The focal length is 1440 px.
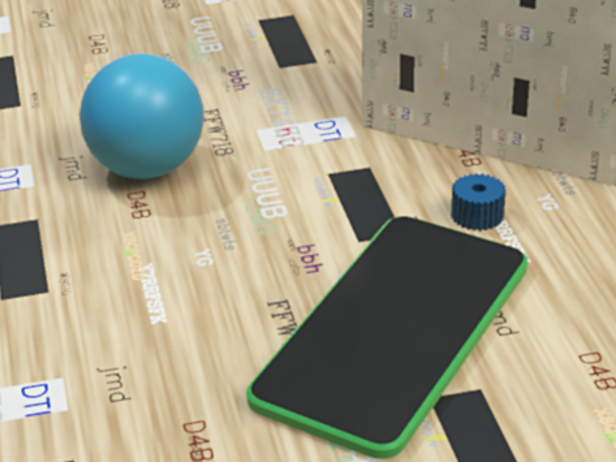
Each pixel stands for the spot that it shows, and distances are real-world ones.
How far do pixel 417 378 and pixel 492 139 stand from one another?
7.49 inches

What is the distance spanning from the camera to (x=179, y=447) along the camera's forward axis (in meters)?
0.615

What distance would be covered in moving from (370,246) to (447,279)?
1.73 inches

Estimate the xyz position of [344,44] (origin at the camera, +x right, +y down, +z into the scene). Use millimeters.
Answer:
(22, -115, 890)

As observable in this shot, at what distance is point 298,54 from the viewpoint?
2.897 ft

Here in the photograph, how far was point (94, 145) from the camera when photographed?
749 mm

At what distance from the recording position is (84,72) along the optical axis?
34.34 inches

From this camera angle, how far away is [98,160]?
0.763 meters

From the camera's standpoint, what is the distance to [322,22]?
35.98 inches

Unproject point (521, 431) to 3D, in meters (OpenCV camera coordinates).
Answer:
(0.090, 0.085, 0.620)

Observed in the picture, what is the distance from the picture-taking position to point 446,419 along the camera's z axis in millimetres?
626

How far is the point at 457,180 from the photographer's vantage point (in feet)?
2.428

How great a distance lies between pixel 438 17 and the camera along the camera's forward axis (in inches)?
29.61

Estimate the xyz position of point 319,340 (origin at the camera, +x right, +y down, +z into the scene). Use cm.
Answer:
(0.5, 5.0, 65.7)
